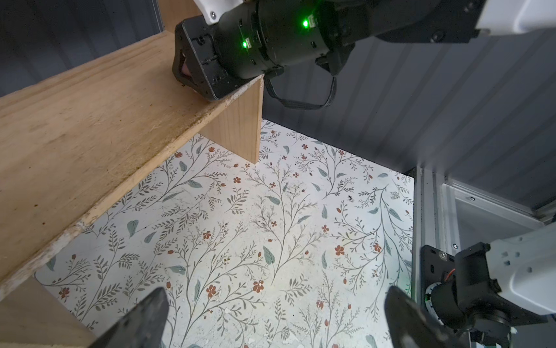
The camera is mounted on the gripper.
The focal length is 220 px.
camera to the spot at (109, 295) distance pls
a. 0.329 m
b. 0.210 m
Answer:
a
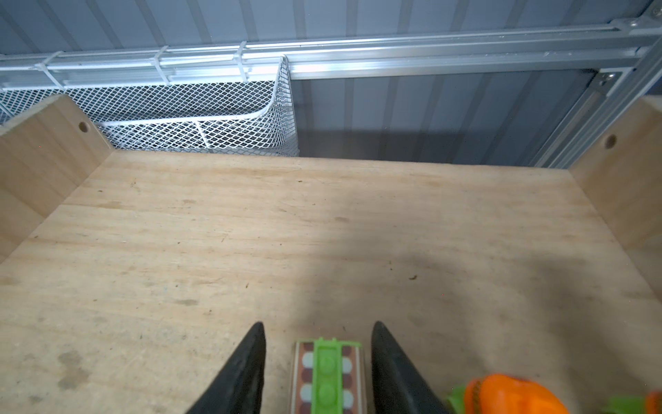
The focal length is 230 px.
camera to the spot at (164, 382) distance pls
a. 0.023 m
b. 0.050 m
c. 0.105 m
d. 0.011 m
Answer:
c
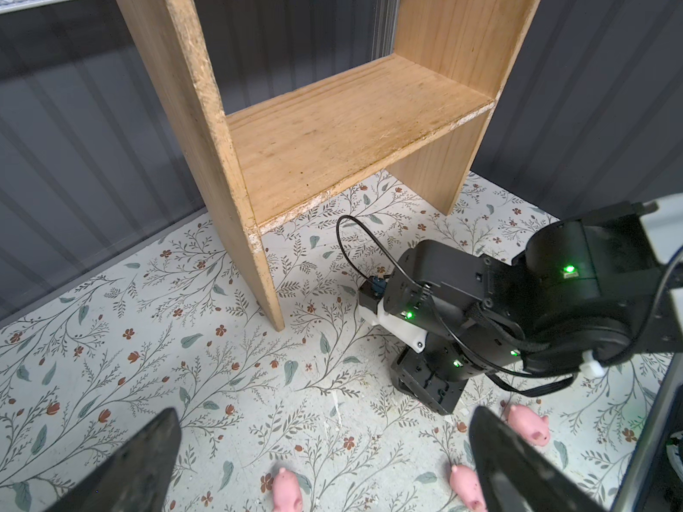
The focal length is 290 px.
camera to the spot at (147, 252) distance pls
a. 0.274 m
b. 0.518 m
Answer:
b
